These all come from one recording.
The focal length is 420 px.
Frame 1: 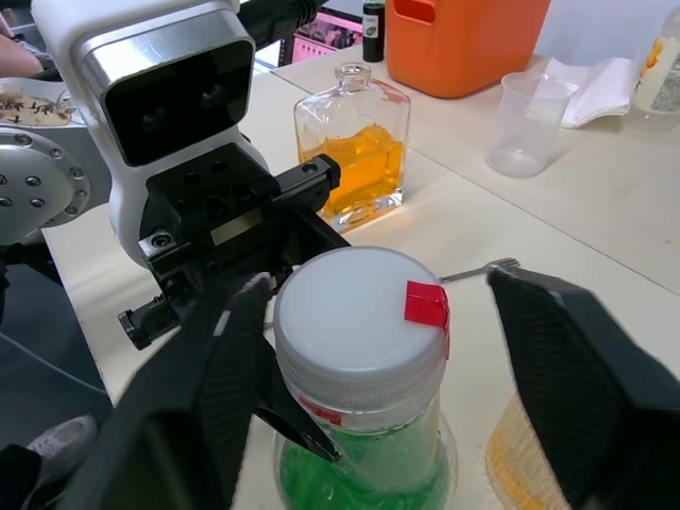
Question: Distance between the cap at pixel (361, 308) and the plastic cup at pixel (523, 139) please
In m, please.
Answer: 0.415 metres

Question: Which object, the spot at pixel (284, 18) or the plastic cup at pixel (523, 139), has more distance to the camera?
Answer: the plastic cup at pixel (523, 139)

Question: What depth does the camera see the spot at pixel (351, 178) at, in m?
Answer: 0.375 metres

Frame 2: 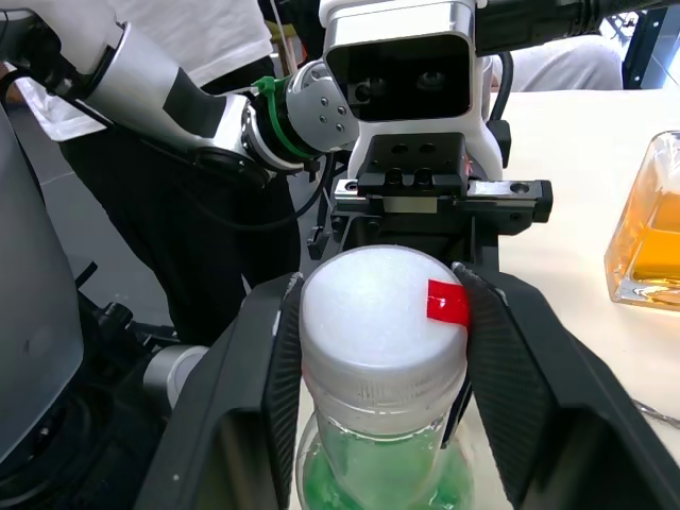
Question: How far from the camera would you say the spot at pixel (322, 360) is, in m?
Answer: 0.081 metres

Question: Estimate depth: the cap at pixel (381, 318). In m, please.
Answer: 0.084 metres

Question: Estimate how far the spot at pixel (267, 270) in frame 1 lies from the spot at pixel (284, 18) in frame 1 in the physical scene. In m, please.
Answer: 0.086 metres

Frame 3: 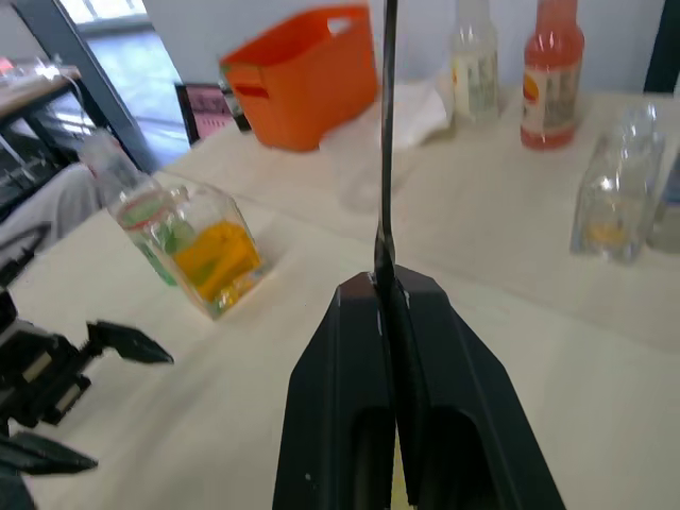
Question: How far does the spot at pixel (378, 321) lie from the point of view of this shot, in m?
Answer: 0.071 metres

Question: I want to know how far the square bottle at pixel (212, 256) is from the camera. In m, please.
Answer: 0.434 metres

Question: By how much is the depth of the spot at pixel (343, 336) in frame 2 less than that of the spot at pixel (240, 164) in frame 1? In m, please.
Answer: 0.060 metres

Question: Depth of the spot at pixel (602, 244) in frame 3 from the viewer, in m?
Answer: 0.375 metres

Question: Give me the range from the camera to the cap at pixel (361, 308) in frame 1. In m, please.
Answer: 0.095 metres

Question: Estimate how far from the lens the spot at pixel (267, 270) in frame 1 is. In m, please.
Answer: 0.159 metres

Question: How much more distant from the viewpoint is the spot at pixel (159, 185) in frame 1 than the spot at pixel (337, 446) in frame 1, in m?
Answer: 0.031 metres

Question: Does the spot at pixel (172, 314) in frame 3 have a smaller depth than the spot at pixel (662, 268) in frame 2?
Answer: nope

